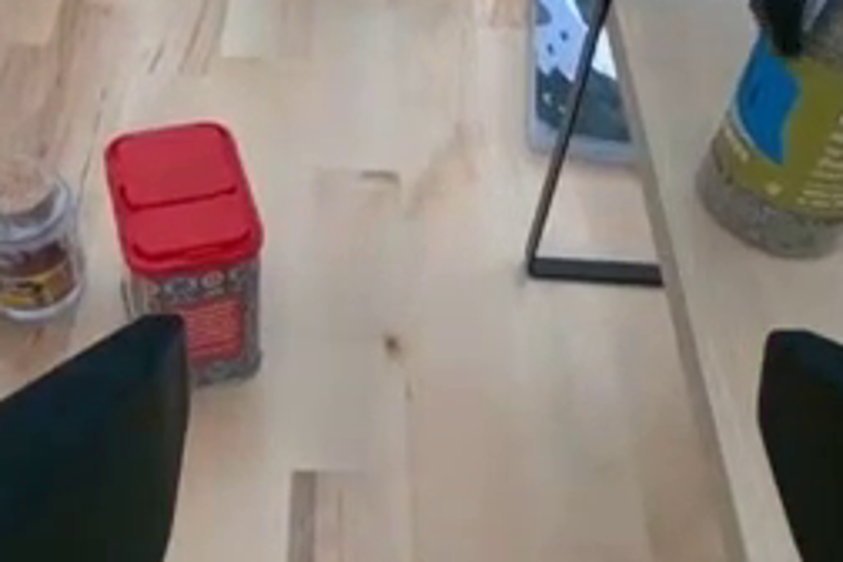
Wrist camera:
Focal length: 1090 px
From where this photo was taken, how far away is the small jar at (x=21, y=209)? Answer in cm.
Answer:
Approximately 40.0 centimeters.
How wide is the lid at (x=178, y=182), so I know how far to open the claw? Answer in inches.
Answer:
Roughly 1.8 inches.
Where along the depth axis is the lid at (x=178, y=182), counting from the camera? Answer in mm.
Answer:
It's 386 millimeters away.
